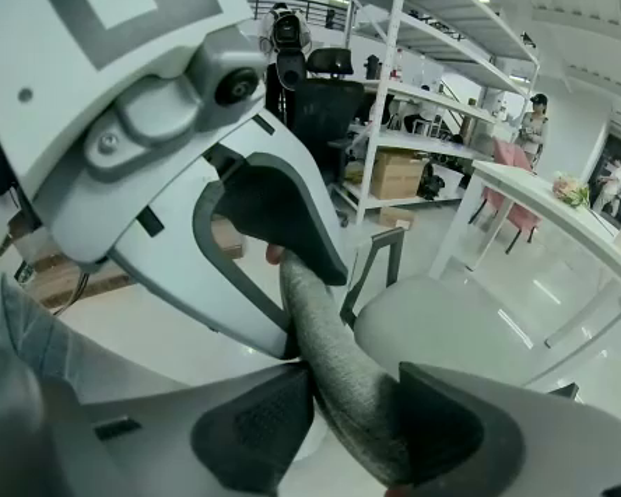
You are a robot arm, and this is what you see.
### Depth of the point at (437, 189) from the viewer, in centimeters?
About 160.8 cm.

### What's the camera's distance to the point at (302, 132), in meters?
About 1.435 m.

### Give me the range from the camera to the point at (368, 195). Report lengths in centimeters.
About 161.3 cm.

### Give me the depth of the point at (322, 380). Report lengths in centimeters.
About 9.3 cm.

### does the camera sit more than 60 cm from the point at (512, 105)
Yes.

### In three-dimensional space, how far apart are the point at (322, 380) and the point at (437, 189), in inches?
About 77.3 in.

